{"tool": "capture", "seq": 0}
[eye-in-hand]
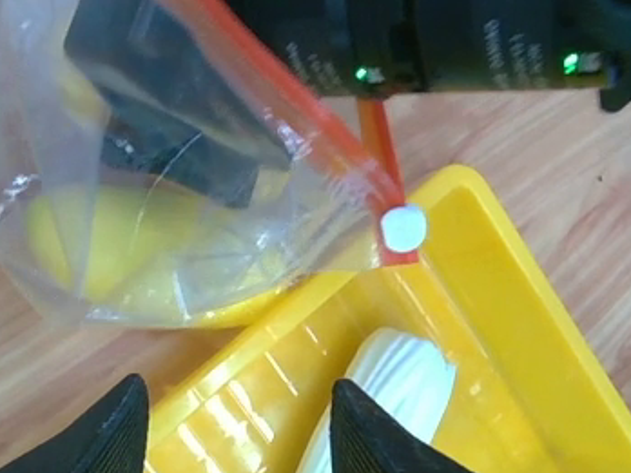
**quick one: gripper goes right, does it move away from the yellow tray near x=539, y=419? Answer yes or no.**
No.

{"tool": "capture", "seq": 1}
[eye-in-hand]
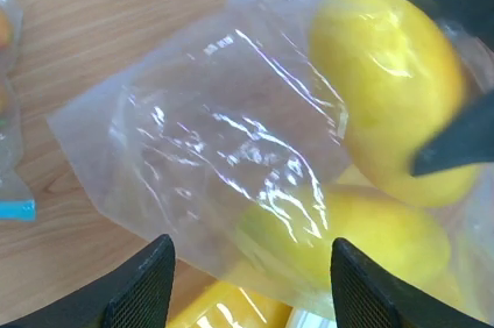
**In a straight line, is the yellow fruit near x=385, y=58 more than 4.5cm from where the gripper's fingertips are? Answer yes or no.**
Yes.

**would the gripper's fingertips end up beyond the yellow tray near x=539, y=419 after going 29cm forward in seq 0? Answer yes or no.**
Yes.

